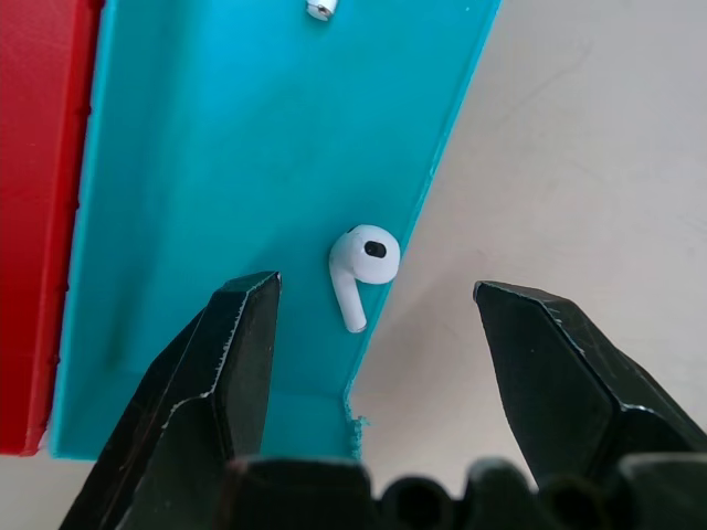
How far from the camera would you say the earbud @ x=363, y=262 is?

It's 11.1 cm away.

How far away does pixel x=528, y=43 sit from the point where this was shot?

Around 10.8 cm.

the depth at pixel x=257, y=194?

11.0 cm, roughly.

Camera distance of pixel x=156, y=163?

Its depth is about 10.0 cm.

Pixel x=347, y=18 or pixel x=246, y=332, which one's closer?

Pixel x=246, y=332 is nearer the lens.

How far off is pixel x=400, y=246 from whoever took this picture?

About 12.1 cm from the camera.

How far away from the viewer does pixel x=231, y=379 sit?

Maybe 6.4 cm.

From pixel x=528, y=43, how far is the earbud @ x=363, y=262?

6.9 cm

